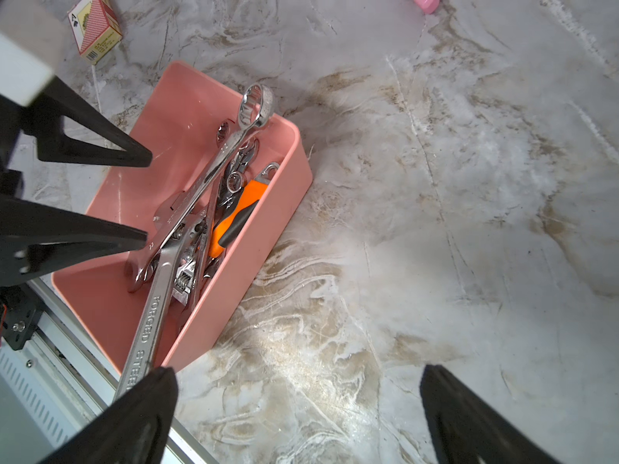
What depth would a depth sensor at the camera report for pixel 428,72?
[1] 16.3 centimetres
[2] 40.1 centimetres
[3] 25.6 centimetres

3

Looking at this photo, what's the depth of pixel 240,49?
[1] 65.0 centimetres
[2] 131.8 centimetres
[3] 32.0 centimetres
[4] 267.4 centimetres

3

Give the 3D distance separating pixel 97,54 and pixel 240,49.
[1] 37.8 centimetres
[2] 25.0 centimetres

2

Compare the depth of pixel 175,369 and pixel 97,54; which is closer to the camera?
[1] pixel 97,54
[2] pixel 175,369

2

